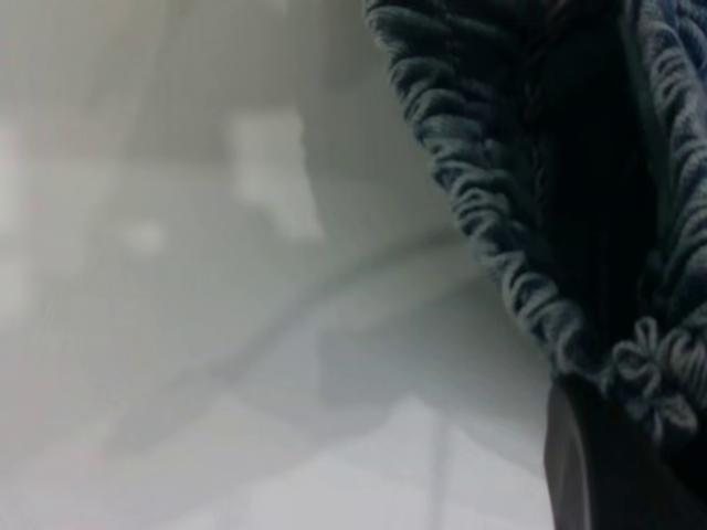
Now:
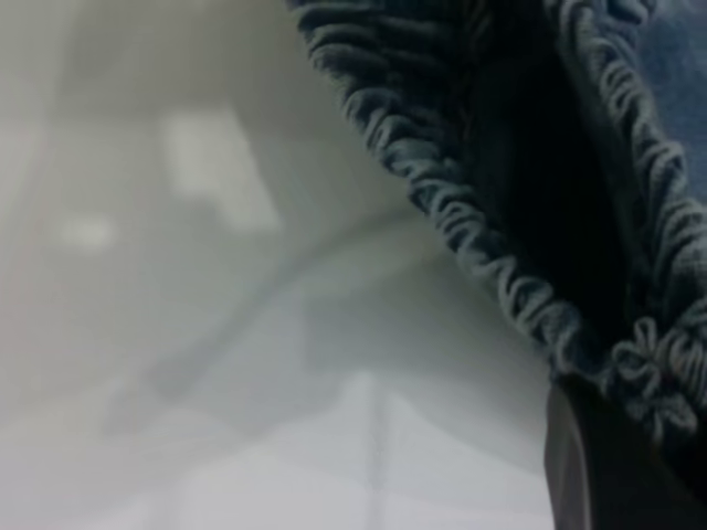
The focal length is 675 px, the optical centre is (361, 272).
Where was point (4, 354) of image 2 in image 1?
[59, 315]
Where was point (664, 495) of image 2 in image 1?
on the gripper
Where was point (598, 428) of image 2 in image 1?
on the gripper
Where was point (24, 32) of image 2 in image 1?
out of view
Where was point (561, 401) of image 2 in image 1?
on the gripper
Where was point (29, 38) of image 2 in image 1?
out of view
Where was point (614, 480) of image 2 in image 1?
on the gripper
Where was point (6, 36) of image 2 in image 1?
out of view
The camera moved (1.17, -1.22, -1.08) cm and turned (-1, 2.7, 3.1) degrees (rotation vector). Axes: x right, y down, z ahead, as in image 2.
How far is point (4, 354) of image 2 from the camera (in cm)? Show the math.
Same point in image 1: (59, 315)
Lens distortion: small
With the camera's turn undone = (59, 315) rotated by (1, -2.7, -3.1) degrees = (23, 322)
Disparity in y = 322 − 354 = -32 px
Pixels from centre = 322 − 272 = 50 px
Depth = (focal length × move down − pixels from centre × move ahead) / disparity = (675 × (-1.22) − 50 × (-1.08)) / (-32) = (-823.5 − (-54)) / (-32) = -769.5 / (-32) = 24.0 cm
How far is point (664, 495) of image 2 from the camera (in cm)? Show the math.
Same point in image 1: it moves with the camera, so can't triangulate
Depth ≈ 9.0 cm
